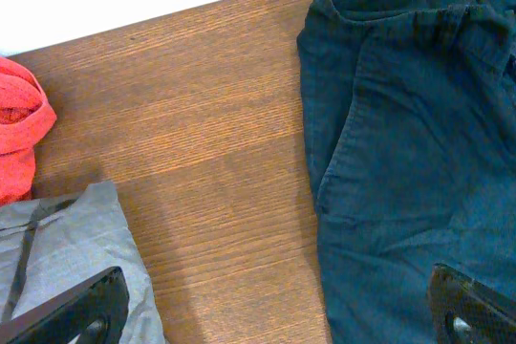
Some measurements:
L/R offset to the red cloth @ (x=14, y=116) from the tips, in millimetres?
227 millimetres left.
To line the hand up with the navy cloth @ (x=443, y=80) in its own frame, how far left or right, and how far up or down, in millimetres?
Shift 150 millimetres right and 24 millimetres up.
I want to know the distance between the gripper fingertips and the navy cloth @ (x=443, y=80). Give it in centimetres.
Distance is 26.7 centimetres.
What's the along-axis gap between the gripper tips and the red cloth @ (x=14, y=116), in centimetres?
18.7 centimetres more.
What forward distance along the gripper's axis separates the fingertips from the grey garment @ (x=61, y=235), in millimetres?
The grey garment @ (x=61, y=235): 112 millimetres.
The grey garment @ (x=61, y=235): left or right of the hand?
From what I can see, left.
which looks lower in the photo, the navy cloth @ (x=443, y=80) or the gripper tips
The gripper tips are lower in the photo.
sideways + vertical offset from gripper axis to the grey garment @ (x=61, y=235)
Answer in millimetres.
Go 160 millimetres left and 69 millimetres down.
